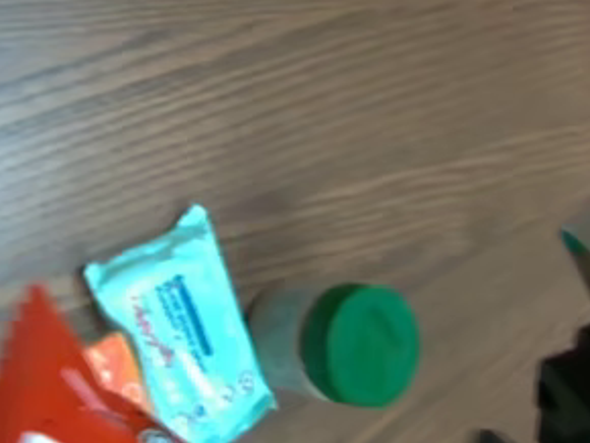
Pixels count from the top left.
How wide is the snack packet seen at (163, 291), for grasping purposes?
a) 100mm
b) 39mm
c) 25mm
d) 63mm

d)

Quick check: width of the jar seen at (336, 332)?
a) 61mm
b) 31mm
c) 8mm
d) 16mm

a)

Tell me which is bigger: the jar seen at (336, 332) or the snack packet seen at (163, 291).
a) the snack packet
b) the jar

a)

How much distance lies between the snack packet seen at (163, 291) and the jar seen at (336, 332), point to point?
a) 36mm
b) 94mm
c) 58mm

b)

